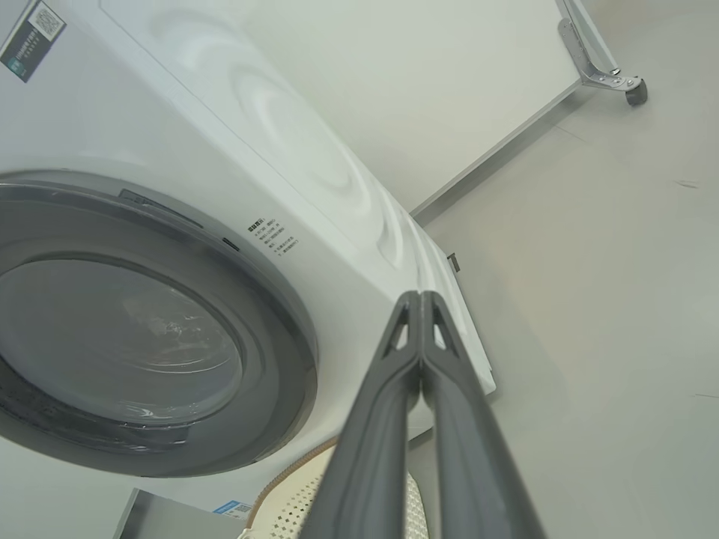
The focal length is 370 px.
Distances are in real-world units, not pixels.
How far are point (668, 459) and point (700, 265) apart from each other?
0.311m

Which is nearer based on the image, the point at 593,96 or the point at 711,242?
the point at 711,242

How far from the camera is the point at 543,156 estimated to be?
3.346ft

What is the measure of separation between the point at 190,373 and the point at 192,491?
31.2 cm

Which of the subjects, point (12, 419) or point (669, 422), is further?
point (12, 419)

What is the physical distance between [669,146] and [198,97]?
0.870 meters

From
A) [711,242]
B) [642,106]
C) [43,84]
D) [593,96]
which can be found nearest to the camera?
[43,84]

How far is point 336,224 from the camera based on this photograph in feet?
1.646

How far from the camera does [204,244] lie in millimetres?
404

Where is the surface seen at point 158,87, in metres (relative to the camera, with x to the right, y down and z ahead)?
(-0.183, -0.166, 0.367)

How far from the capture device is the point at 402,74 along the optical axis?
0.969 m

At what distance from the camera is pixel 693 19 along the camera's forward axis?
0.917m

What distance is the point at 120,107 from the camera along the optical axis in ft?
1.226

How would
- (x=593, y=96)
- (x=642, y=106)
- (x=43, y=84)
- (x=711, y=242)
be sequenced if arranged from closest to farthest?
(x=43, y=84) → (x=711, y=242) → (x=642, y=106) → (x=593, y=96)

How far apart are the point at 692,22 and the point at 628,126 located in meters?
0.442

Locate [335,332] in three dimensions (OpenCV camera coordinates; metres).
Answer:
(-0.032, 0.087, 0.508)

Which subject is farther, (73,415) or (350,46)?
(350,46)

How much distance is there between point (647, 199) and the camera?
25.63 inches

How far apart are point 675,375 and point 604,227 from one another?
14.04 inches

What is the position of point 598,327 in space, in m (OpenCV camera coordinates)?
(0.403, 0.096, 0.560)

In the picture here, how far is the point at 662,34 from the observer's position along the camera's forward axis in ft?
3.209

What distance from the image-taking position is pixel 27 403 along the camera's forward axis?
22.07 inches

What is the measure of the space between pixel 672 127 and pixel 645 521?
79.8 cm
